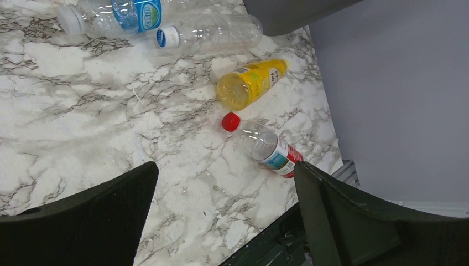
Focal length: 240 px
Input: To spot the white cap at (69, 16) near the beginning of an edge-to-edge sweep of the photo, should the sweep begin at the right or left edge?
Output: left
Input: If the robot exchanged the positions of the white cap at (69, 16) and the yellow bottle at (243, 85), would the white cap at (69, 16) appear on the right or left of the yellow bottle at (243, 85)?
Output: right
